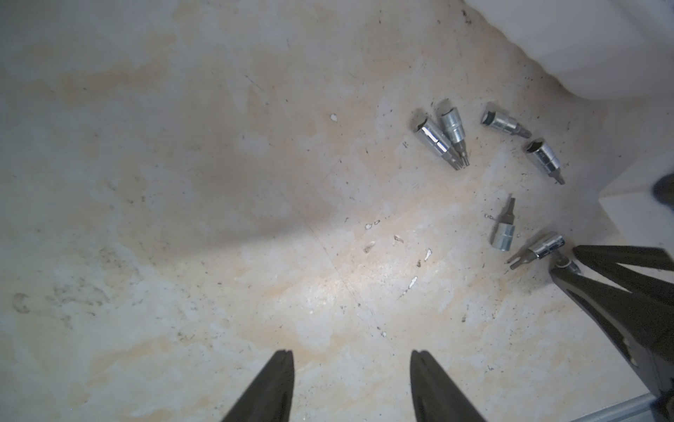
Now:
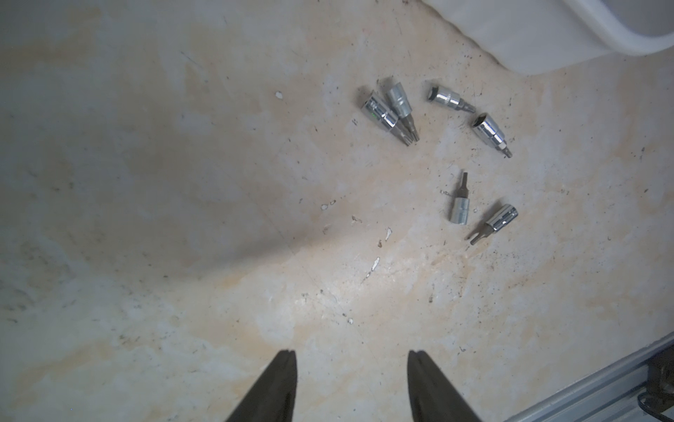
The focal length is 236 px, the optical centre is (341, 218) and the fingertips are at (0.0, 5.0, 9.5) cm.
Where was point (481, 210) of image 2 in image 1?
[524, 235]
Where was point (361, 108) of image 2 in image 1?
[413, 132]
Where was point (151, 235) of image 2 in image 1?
[209, 246]
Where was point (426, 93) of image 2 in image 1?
[481, 117]
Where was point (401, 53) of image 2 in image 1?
[459, 75]
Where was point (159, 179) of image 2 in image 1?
[218, 195]
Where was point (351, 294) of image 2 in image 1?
[387, 309]
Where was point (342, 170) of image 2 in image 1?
[388, 191]
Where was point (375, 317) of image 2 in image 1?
[407, 332]
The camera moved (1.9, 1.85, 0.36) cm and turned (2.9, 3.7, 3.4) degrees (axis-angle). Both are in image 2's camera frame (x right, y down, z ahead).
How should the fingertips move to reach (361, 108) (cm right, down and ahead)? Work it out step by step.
Match in image 1: (413, 132)
Lens distortion: small
Without the rotation = (413, 132) rotated by (-2.9, -3.7, -3.4) degrees = (391, 143)
Shift in y = 143 - 108 = 35 px
Pixels from centre = 143 - 218 = -75 px
Depth = (focal length * move down - pixels from centre * move ahead) / shift = (236 * 1.85 - (-75) * 0.36) / 35 = (436.6 - (-27)) / 35 = 463.6 / 35 = 13.2 cm
Right of the camera ~ 1.1 cm
Down from the camera ~ -5.8 cm
From the fingertips = (right, down, depth) - fingertips = (1.1, -5.8, 13.2) - (0.0, 5.0, 9.5) = (1.1, -10.8, 3.7) cm
Between the fingers? no
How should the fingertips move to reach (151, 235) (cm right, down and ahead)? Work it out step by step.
Match in image 1: (209, 246)
Lens distortion: small
Without the rotation = (209, 246) rotated by (-2.9, -3.7, -3.4) degrees = (189, 268)
Shift in x = 189 - 151 = 38 px
Pixels from centre = 189 - 341 = -152 px
Depth = (focal length * move right - pixels from centre * move ahead) / shift = (236 * 1.9 - (-152) * 0.36) / 38 = (448.4 - (-54.72)) / 38 = 503.12 / 38 = 13.2 cm
Right of the camera = (x - centre x) * depth / focal length = (151 - 341) * 13.2 / 236 = -10.6 cm
Down from the camera = (y - centre y) * depth / focal length = (235 - 218) * 13.2 / 236 = 1.0 cm
From the fingertips = (right, down, depth) - fingertips = (-10.6, 1.0, 13.2) - (0.0, 5.0, 9.5) = (-10.6, -4.0, 3.7) cm
Between the fingers? no
